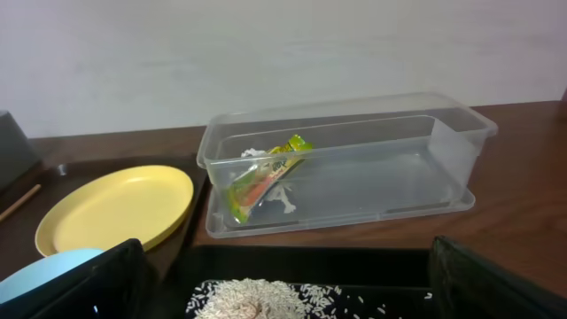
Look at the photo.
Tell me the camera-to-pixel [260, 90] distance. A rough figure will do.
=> 0.58 metres
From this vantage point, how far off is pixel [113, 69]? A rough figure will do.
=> 0.57 metres
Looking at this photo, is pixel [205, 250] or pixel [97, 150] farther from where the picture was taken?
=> Pixel [97, 150]
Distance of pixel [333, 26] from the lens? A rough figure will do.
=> 0.52 metres
